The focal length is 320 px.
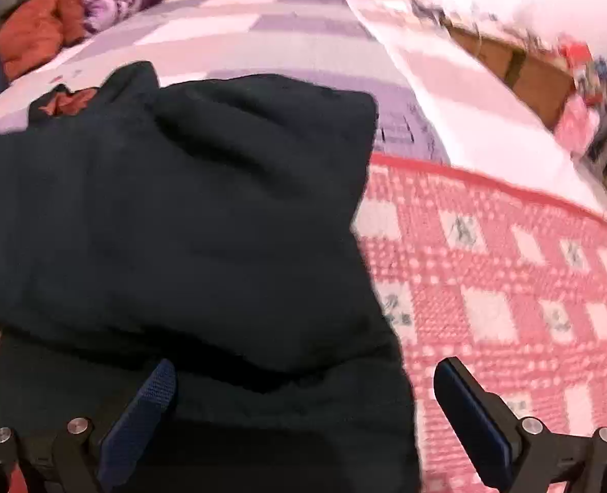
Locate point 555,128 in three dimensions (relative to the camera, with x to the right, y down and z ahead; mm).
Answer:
(1563, -774, 1398)

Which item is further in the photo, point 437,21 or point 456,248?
point 437,21

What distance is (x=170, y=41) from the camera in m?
0.62

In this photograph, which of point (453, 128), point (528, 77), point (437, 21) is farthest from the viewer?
point (528, 77)

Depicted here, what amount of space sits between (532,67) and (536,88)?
145mm

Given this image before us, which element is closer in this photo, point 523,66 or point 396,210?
point 396,210

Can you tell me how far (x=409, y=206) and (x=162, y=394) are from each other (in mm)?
231

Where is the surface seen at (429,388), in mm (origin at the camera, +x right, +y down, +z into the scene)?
(73, 81, 158)

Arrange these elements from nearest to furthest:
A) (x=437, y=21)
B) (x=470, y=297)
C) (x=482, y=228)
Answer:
(x=470, y=297) < (x=482, y=228) < (x=437, y=21)

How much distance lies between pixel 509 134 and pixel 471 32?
1.20 m

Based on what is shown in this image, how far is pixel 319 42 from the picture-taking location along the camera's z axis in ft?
1.91

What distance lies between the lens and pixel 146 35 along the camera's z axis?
2.334 ft

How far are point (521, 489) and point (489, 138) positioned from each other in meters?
0.45

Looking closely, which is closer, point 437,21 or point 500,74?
point 437,21

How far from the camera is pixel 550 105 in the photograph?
1.32 metres

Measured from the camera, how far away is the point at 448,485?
11.9 centimetres

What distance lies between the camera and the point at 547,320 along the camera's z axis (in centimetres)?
19.3

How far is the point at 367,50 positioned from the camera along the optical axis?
57.5 cm

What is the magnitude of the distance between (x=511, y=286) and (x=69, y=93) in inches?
23.72

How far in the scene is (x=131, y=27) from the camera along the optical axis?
2.796 feet

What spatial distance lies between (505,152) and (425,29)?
89.7cm

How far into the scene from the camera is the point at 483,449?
6.4 centimetres

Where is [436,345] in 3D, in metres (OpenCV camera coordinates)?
(0.083, 0.060, 0.176)
